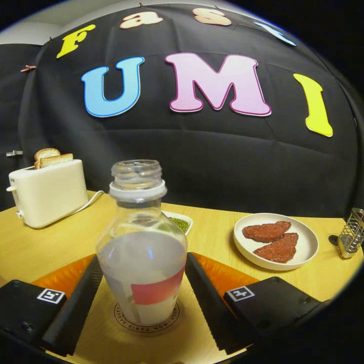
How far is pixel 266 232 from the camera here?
1.003 feet

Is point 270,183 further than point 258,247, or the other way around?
point 270,183

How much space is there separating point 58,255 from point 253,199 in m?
0.564

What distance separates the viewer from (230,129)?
48.5 cm

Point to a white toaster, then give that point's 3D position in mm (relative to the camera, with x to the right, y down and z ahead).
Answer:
[48,194], at (-316, 33, 303)

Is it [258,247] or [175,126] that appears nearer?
[258,247]

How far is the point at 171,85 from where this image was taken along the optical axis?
477 mm

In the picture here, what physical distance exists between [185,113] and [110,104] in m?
0.296

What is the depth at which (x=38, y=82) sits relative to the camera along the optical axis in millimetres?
558

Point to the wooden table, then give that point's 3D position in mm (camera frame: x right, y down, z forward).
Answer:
(21,248), at (-327, 162, 193)

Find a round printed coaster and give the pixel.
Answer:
(123,319)

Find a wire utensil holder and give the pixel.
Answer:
(353, 233)

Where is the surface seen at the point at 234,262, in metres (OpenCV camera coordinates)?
(0.095, 0.149, 0.236)

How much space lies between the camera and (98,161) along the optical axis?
0.607 metres

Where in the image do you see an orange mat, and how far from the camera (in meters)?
[61, 277], 0.074 meters

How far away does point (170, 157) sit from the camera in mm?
546

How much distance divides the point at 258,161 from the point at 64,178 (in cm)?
57.0

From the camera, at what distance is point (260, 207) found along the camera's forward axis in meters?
0.524

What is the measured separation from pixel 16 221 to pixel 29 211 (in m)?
0.159

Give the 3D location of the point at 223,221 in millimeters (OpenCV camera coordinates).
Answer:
(105, 106, 385)

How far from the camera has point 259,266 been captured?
21.7 cm

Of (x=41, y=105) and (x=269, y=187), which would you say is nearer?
(x=269, y=187)
